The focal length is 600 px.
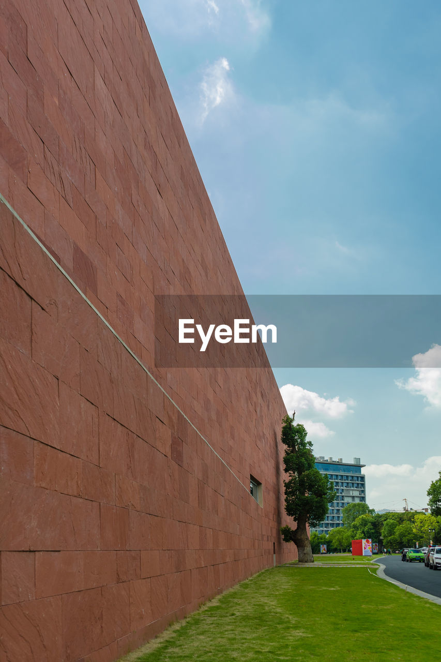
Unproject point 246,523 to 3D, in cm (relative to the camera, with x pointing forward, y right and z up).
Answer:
(2478, 108, -789)

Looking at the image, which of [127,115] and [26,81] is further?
[127,115]

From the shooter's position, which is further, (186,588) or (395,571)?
(395,571)

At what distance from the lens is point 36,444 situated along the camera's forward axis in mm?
5551

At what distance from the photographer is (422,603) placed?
1547 centimetres

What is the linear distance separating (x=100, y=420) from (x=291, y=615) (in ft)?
26.6

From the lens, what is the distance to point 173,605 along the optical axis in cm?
1103

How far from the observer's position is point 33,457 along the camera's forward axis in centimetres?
546

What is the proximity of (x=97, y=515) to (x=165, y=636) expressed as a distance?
3831 millimetres

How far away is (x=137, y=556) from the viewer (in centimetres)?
879

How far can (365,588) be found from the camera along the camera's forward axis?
1995 cm

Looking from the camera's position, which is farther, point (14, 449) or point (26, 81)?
point (26, 81)

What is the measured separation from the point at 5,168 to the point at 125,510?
471 centimetres

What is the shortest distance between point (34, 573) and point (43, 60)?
19.4 feet

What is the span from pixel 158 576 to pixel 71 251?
565 centimetres

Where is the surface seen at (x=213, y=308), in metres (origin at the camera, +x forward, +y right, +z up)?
(19.28, -0.23, 0.72)

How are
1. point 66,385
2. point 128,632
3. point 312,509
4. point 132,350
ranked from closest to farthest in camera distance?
point 66,385, point 128,632, point 132,350, point 312,509

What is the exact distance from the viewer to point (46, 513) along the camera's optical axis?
565 centimetres

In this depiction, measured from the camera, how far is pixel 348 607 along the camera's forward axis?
14.5 meters

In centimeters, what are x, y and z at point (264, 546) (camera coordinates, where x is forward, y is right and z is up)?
(3212, 234, -1147)

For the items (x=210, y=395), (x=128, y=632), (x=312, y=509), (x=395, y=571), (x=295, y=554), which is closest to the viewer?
(x=128, y=632)

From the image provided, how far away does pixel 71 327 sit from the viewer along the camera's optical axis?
258 inches

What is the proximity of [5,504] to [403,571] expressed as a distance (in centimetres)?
3319
